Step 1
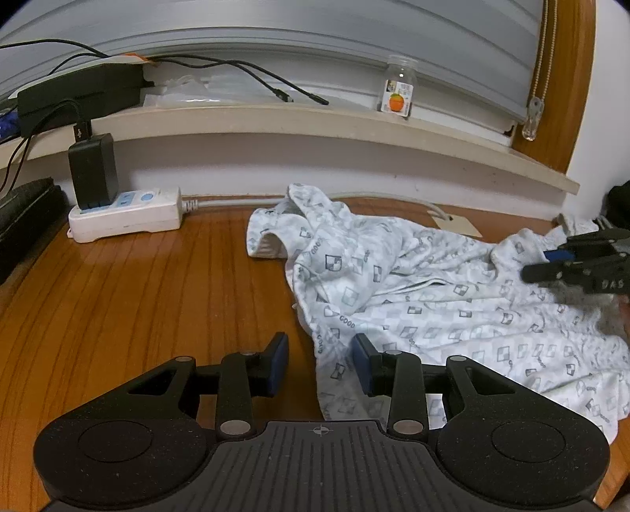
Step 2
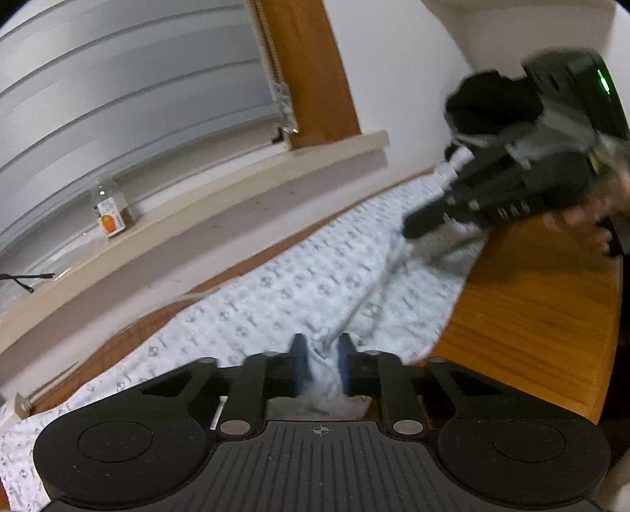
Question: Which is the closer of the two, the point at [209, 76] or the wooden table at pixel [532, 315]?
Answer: the wooden table at pixel [532, 315]

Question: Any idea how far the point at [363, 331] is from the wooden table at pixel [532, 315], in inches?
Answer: ~5.2 inches

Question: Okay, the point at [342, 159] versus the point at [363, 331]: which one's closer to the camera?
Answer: the point at [363, 331]

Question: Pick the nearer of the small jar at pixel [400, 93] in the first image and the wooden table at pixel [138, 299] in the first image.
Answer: the wooden table

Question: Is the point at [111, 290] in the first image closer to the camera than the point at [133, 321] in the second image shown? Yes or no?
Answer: yes

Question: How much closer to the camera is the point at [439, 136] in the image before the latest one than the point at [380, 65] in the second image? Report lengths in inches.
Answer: 6.0 inches

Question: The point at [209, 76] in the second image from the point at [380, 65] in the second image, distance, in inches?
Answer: ~12.3 inches

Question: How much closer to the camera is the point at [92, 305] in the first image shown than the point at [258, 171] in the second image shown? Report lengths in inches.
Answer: 8.1 inches

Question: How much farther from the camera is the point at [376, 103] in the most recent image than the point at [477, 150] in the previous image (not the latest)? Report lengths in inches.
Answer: 5.9 inches

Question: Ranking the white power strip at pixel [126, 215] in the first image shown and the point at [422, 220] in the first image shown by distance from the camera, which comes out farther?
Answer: the point at [422, 220] in the first image shown

